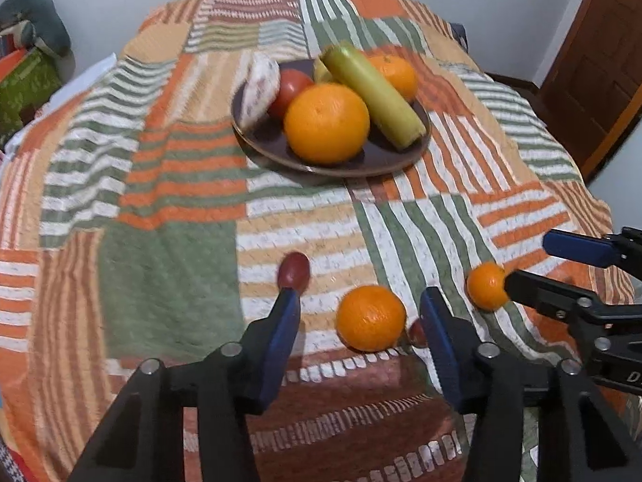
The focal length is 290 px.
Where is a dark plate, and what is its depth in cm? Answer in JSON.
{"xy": [333, 170], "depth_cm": 20.8}
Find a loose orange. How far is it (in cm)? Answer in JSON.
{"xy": [371, 317], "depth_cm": 13.6}
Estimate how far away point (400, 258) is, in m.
0.19
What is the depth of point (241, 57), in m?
0.33
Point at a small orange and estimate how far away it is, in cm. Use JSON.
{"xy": [486, 287], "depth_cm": 17.2}
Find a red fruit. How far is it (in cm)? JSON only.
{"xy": [290, 88], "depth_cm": 22.2}
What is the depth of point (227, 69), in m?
0.30
